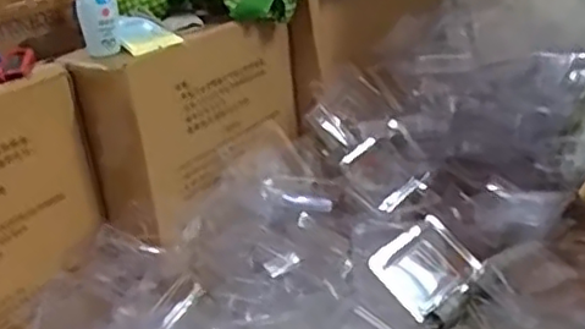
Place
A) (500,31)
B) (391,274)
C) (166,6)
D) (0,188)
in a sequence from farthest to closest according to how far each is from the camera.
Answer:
(500,31), (166,6), (391,274), (0,188)

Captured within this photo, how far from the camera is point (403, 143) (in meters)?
0.861

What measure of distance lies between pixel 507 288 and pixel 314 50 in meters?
0.351

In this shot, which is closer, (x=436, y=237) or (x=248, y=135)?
(x=436, y=237)

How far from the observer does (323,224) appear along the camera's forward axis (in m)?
0.771

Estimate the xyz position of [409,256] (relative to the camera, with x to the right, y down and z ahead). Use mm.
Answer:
(114, 90, 741)

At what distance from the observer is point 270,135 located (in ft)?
2.984

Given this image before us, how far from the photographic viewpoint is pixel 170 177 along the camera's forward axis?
2.445 ft

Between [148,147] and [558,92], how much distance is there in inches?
19.42

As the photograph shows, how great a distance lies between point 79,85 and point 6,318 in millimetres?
233

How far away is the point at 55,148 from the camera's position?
2.254ft

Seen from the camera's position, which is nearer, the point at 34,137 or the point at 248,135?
the point at 34,137

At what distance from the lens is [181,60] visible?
750 mm

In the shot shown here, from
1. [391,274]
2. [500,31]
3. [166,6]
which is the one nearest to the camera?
[391,274]

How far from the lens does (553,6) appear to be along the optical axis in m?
1.060

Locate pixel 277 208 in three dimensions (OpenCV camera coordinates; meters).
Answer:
(-0.016, 0.046, 0.770)

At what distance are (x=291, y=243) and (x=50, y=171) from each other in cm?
25.4

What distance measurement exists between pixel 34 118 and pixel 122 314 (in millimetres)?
202

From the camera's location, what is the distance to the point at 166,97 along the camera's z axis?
734 mm

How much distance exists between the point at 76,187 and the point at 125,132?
7.4cm

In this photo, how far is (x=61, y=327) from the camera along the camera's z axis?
67.4 centimetres

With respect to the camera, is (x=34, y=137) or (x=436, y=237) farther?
(x=436, y=237)

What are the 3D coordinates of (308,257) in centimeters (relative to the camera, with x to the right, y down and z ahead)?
(1.5, 9.6, 77.0)
